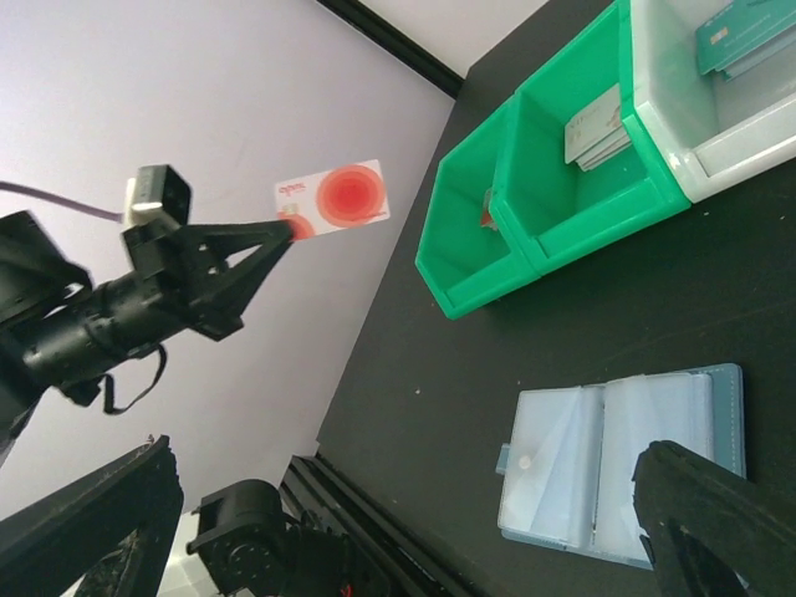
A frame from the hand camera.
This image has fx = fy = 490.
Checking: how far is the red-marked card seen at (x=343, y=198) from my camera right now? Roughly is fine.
37 cm
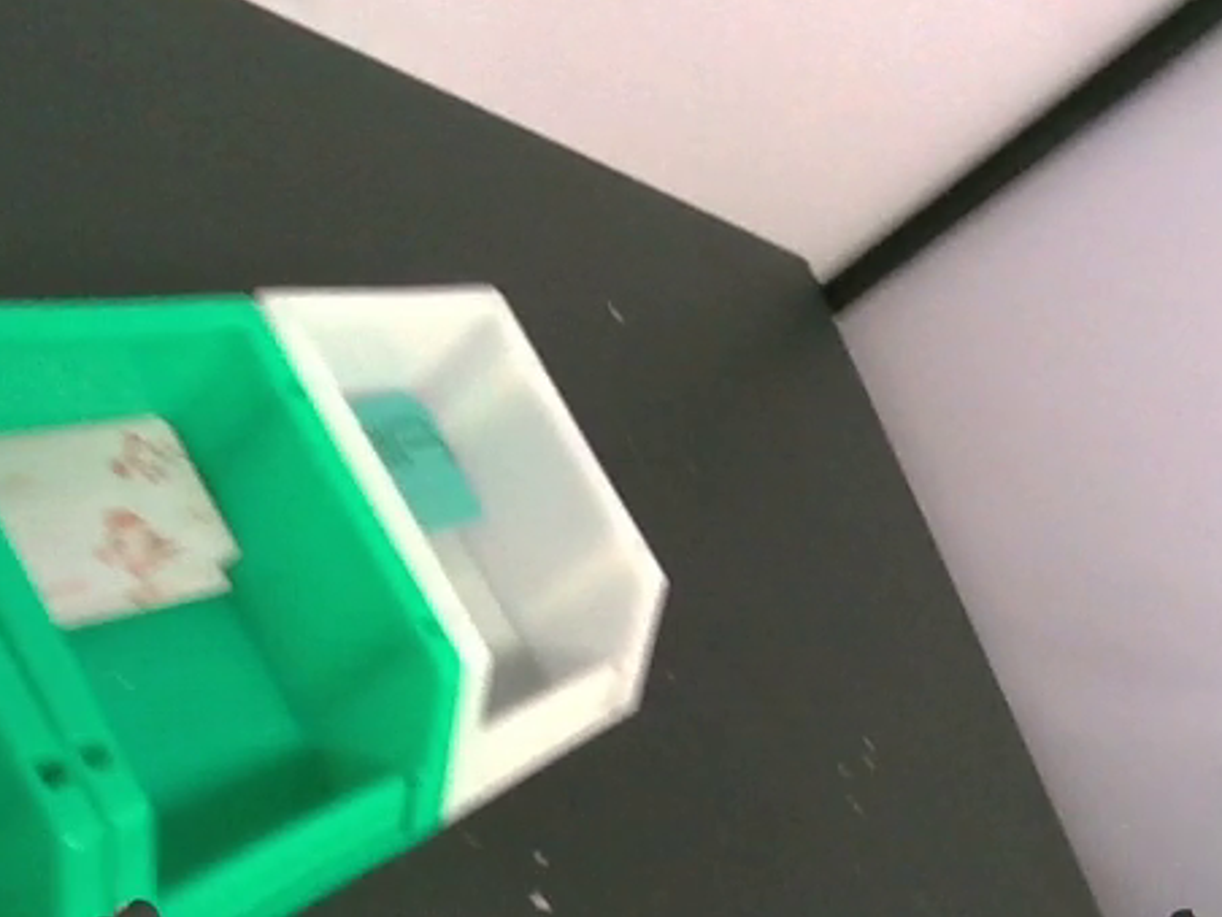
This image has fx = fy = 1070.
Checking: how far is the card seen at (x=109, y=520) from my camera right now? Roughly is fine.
33 cm
